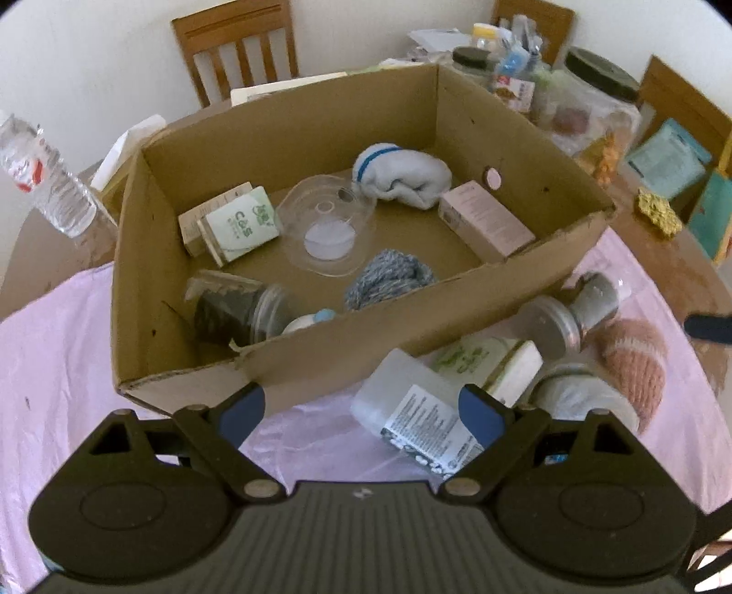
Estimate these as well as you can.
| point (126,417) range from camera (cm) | 7.7 |
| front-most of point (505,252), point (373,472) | point (373,472) |
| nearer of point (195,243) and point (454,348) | point (454,348) |
